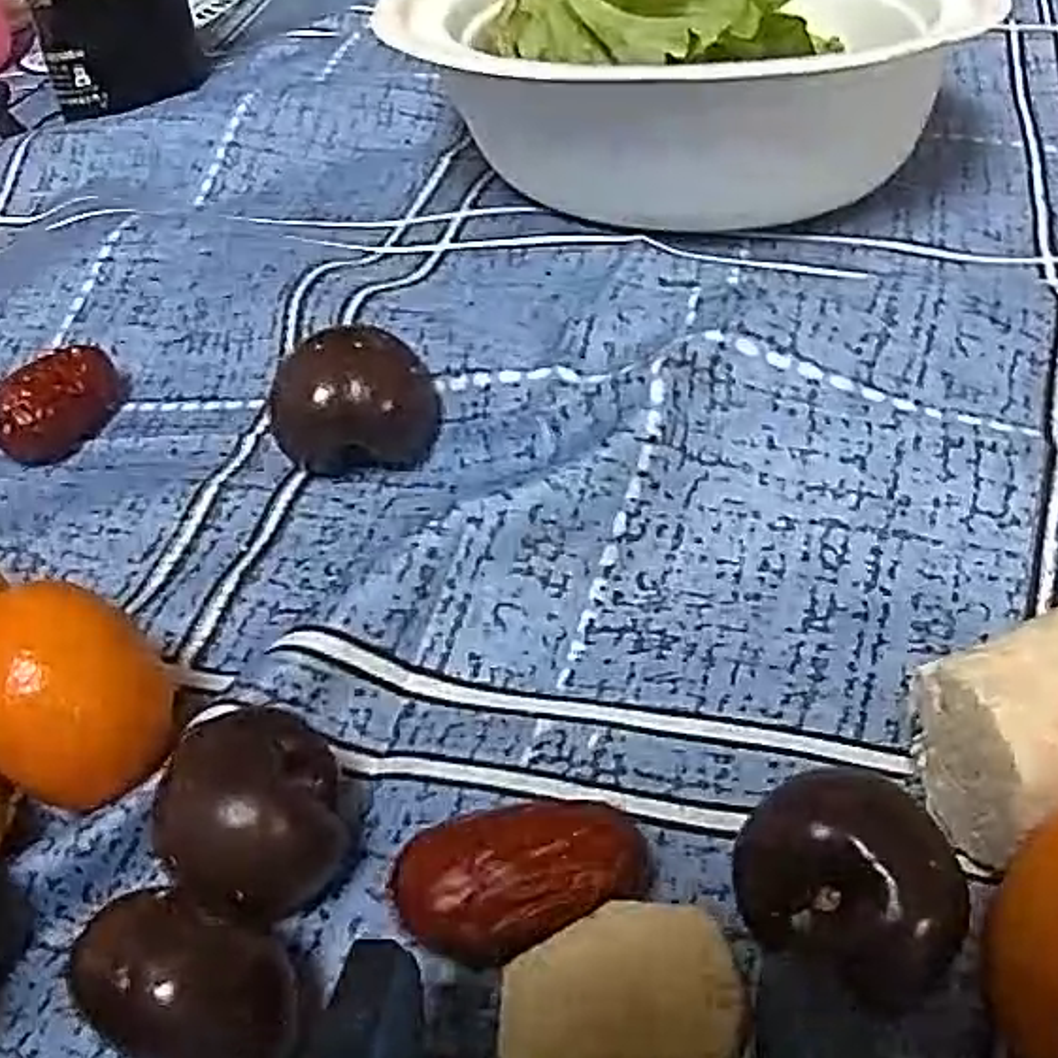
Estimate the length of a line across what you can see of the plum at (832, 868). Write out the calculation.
True span ≈ 2.9 cm
Endpoints: (747, 821), (962, 942)
Span in pixels = √((962 - 747)² + (942 - 821)²) = 247 px
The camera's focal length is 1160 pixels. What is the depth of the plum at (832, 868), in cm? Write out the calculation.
Depth = focal length × true span / span in pixels = 1160 × 2.9 / 247 = 13.6 cm
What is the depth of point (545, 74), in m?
0.201
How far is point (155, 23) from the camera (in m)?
0.338
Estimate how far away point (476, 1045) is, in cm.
13.3
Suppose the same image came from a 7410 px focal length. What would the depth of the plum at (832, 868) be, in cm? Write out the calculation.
Depth = focal length × true span / span in pixels = 7410 × 2.9 / 247 = 87.0 cm
